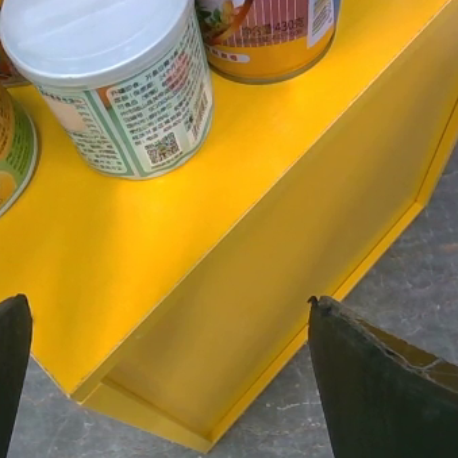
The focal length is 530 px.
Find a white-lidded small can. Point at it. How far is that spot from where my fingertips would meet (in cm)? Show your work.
Where the fingertips would meet: pixel (167, 313), depth ≈ 14.9 cm
White-lidded small can: pixel (97, 16), depth ≈ 17.0 cm
Forward = object depth - fingertip depth = 17.0 - 14.9 = 2.1 cm
Right of the fingertips ≈ -2.3 cm
Down from the fingertips ≈ -9.4 cm
Straight-line distance = sqrt(forward^2 + right^2 + down^2) = sqrt(2.1^2 + (-2.3)^2 + (-9.4)^2) = 9.9 cm
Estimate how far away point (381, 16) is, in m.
0.235
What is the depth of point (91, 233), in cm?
22.0
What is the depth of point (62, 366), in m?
0.199
